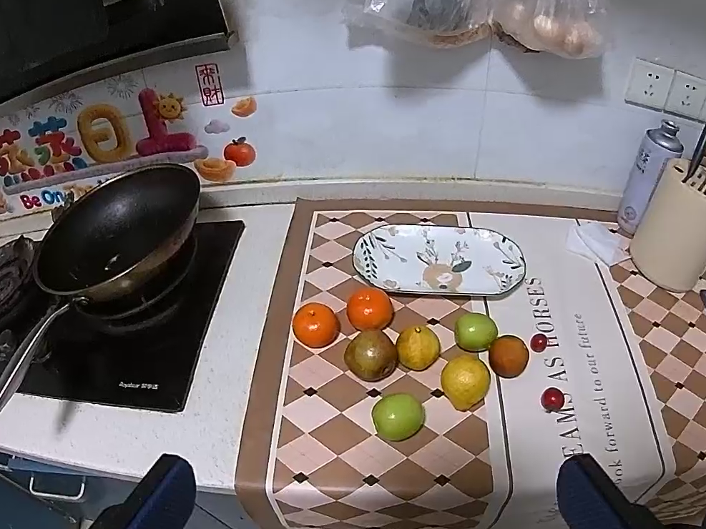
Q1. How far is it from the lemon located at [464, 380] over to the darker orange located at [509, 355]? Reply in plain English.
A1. About 7.9cm, straight-line.

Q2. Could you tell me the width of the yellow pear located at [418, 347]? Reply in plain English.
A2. 5.9cm, roughly.

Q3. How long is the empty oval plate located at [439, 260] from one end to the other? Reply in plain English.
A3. Best guess, 28.9cm.

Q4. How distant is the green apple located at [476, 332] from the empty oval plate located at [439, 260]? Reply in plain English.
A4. Close to 18.1cm.

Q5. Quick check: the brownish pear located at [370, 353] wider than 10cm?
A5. no

